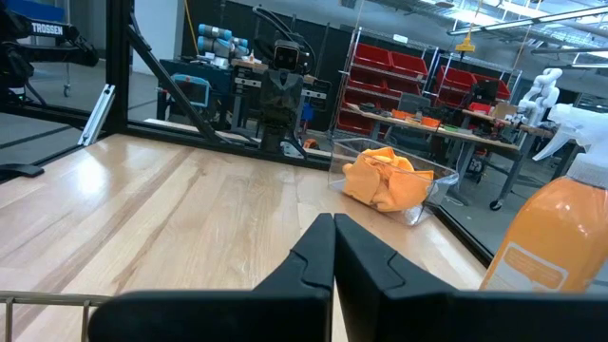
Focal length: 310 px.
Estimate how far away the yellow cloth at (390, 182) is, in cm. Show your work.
Actual size ≈ 14.5 cm
Edges: (355, 163), (423, 200)
Size in pixels = √((423 − 355)² + (200 − 163)²) = 77 px
Distance from the camera = focal length × actual size / size in pixels = 310 × 14.5 / 77 = 58.4 cm
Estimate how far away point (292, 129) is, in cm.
74.9
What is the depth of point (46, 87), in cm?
360.1
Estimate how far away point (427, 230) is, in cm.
56.7
